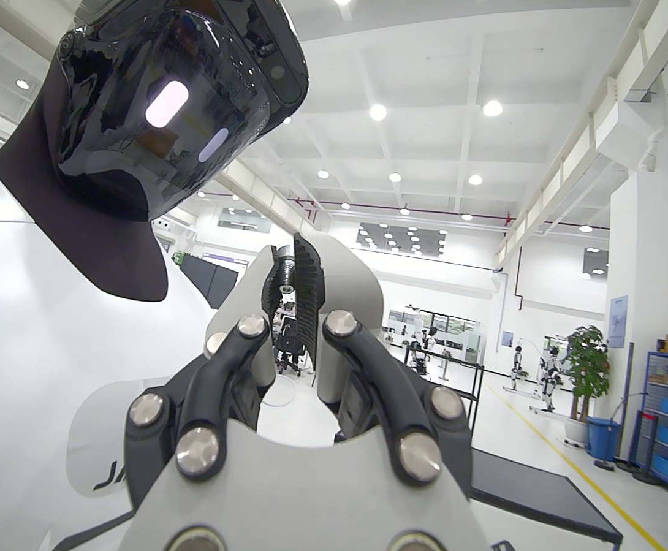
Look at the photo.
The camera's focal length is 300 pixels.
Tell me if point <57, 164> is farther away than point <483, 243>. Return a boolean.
false
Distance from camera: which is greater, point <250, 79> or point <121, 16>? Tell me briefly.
Point <250, 79>, by depth.
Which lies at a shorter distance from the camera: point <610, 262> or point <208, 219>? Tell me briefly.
Point <610, 262>, it seems.
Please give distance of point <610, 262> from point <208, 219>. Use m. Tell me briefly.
Best guess: 8.03 m.
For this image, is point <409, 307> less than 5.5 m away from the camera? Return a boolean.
false
